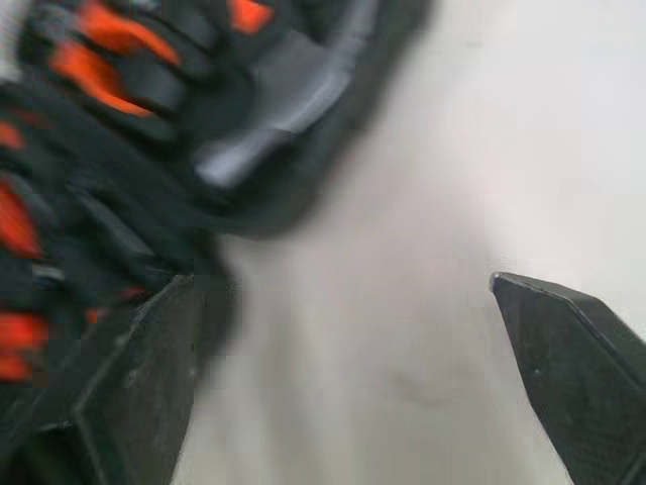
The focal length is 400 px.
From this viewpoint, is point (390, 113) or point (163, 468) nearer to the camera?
point (163, 468)

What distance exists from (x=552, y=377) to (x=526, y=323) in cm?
1.3

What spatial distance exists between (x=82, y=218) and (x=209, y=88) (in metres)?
0.088

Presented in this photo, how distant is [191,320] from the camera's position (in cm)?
8.8

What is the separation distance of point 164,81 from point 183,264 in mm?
89

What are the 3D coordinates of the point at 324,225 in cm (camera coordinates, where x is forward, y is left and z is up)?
(15.2, 0.0, 0.5)

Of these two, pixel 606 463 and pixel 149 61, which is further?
pixel 149 61

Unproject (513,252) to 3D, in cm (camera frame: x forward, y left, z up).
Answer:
(12.1, -5.8, -0.4)

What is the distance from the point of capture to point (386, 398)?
127mm

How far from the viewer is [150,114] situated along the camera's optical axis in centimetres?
18.5

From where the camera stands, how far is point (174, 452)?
71 mm

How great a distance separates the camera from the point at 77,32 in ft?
0.669

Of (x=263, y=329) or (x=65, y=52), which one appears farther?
(x=65, y=52)

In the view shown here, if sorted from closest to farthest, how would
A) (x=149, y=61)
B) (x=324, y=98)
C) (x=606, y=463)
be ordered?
(x=606, y=463), (x=324, y=98), (x=149, y=61)

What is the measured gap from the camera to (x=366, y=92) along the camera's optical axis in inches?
5.90

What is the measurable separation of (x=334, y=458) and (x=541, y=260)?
9.1 centimetres

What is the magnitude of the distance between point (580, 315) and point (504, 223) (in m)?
0.063

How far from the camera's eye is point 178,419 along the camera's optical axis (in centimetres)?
7.5

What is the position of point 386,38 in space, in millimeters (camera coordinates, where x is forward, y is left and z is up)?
(143, -23, 72)

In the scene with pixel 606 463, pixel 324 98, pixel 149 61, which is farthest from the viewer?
pixel 149 61

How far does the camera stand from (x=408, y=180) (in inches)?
5.63

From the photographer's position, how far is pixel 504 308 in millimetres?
95

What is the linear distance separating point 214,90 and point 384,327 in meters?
0.126
